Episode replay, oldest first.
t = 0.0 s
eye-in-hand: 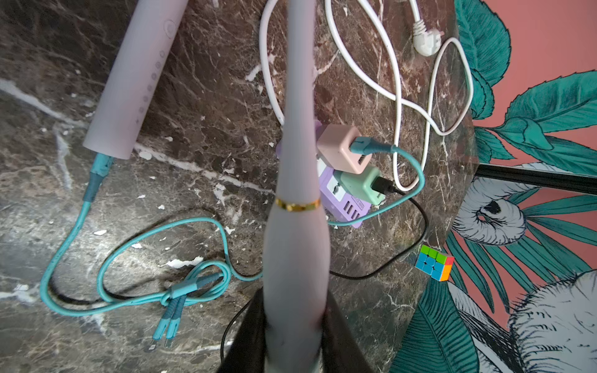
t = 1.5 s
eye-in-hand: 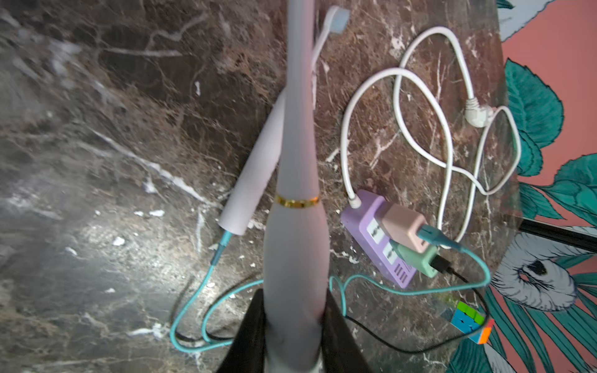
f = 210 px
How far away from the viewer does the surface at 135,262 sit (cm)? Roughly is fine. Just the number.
16
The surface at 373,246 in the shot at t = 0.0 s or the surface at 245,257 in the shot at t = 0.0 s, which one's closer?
surface at 245,257 in the shot at t = 0.0 s
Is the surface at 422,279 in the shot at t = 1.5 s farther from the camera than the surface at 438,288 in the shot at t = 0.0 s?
No.
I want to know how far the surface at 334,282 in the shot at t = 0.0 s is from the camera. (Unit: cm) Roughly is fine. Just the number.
33
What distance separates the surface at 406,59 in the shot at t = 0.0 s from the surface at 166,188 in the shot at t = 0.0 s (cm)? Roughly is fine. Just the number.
38
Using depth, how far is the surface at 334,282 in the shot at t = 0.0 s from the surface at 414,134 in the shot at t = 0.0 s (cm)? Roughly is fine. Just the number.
29
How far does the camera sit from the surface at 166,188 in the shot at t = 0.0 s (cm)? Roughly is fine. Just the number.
17
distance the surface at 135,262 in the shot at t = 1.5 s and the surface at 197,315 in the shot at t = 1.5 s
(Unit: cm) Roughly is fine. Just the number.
7
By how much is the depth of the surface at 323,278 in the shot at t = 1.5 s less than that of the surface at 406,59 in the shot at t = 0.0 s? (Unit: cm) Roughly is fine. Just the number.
26
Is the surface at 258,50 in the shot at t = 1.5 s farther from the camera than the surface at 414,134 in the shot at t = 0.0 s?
No.
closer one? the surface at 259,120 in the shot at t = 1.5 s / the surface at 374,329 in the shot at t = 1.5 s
surface at 259,120 in the shot at t = 1.5 s
